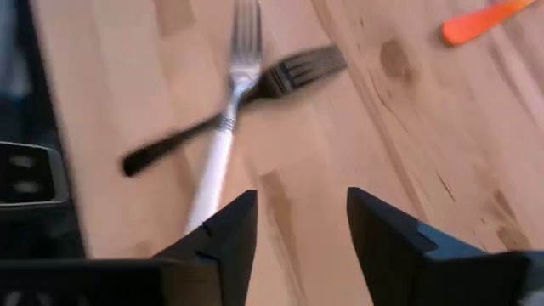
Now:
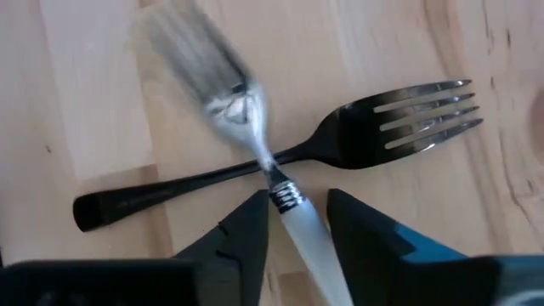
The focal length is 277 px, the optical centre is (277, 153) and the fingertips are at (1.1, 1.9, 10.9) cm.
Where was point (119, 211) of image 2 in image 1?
[149, 157]
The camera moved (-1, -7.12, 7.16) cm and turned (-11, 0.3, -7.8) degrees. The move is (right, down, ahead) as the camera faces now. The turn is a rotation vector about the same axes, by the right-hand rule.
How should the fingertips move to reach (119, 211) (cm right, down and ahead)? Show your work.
In image 1: (149, 157)
Lens distortion: small
Without the rotation = (149, 157) rotated by (11, -0.3, 7.8) degrees = (149, 85)
Parallax in y = 85 - 211 = -126 px
Pixels from centre = 85 - 153 = -68 px
Depth = (focal length * move down - pixels from centre * move ahead) / parallax = (277 * (-7.12) - (-68) * 7.16) / (-126) = (-1972.24 - (-486.88)) / (-126) = -1485.36 / (-126) = 11.8 cm
Right of the camera = (x - centre x) * depth / focal length = (119 - 277) * 11.8 / 277 = -6.7 cm
Down from the camera = (y - centre y) * depth / focal length = (211 - 153) * 11.8 / 277 = 2.5 cm
Offset = (right, down, depth) - fingertips = (-6.7, 2.5, 11.8) - (1.1, 1.9, 10.9) = (-7.8, 0.6, 0.9) cm
Between the fingers? no
